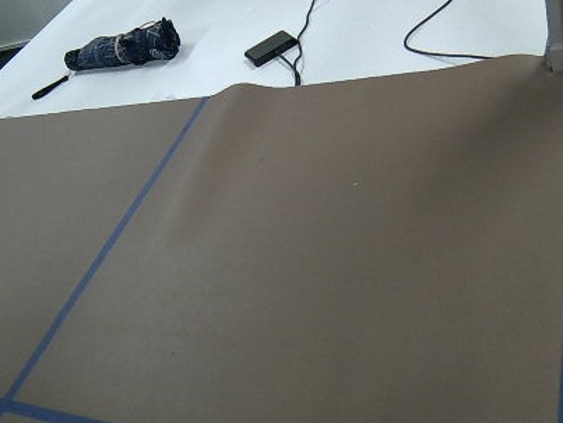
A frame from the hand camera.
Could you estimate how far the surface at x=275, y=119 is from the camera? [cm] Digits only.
65.7
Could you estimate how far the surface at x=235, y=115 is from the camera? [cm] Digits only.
69.1
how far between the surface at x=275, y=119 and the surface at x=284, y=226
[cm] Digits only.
16.2
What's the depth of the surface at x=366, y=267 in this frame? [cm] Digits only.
47.1
